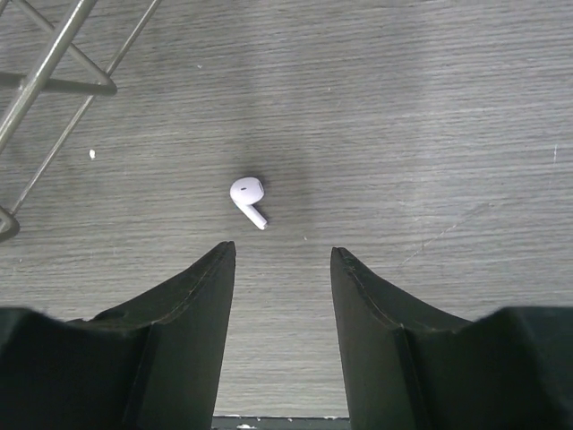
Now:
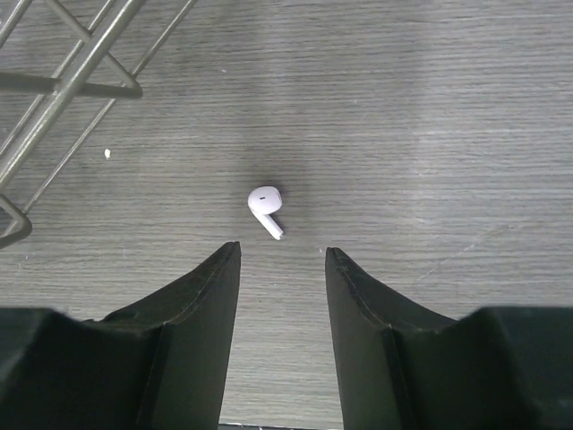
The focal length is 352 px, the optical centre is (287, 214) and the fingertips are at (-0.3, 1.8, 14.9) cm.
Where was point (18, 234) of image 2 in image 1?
[6, 234]
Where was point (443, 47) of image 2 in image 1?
[411, 30]
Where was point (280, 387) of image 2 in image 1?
[275, 377]
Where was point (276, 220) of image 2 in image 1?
[259, 211]
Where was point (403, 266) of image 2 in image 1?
[387, 250]
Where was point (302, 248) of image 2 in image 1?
[286, 237]
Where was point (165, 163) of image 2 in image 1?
[148, 160]
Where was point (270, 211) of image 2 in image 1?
[252, 202]
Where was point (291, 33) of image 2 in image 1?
[263, 26]
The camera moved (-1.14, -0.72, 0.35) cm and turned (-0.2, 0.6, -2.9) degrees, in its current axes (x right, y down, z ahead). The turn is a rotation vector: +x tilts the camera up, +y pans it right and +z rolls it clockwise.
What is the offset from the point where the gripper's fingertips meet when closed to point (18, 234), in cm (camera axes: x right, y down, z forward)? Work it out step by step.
In image 1: (6, 234)
Lens distortion: small
Corrected for the turn = (6, 234) rotated by (0.2, -0.6, 2.9) degrees = (-1, 218)
Shift in x = -1 - 18 = -19 px
Pixels from centre = -1 - 287 = -288 px
Depth = (focal length * move right - pixels from centre * move ahead) / shift = (352 * (-1.14) - (-288) * 0.35) / (-19) = (-401.28 - (-100.8)) / (-19) = -300.48 / (-19) = 15.8 cm
Right of the camera ≈ -12.3 cm
Down from the camera ≈ 0.9 cm
From the fingertips = (right, down, depth) - fingertips = (-12.3, 0.9, 15.8) - (-0.3, 1.8, 14.9) = (-12.0, -0.9, 0.9) cm
Would the fingertips close on that exact spot? no
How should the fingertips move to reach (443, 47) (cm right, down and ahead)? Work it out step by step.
In image 1: (411, 30)
Lens distortion: small
Corrected for the turn = (411, 30) rotated by (0.2, -0.6, 2.9) degrees = (416, 36)
Shift in x = 416 - 443 = -27 px
Pixels from centre = 416 - 287 = 129 px
Depth = (focal length * move right - pixels from centre * move ahead) / shift = (352 * (-1.14) - 129 * 0.35) / (-27) = (-401.28 - 45.15) / (-27) = -446.43 / (-27) = 16.5 cm
Right of the camera ≈ 7.4 cm
Down from the camera ≈ -8.0 cm
From the fingertips = (right, down, depth) - fingertips = (7.4, -8.0, 16.5) - (-0.3, 1.8, 14.9) = (7.7, -9.8, 1.6) cm
Would the fingertips close on that exact spot? no
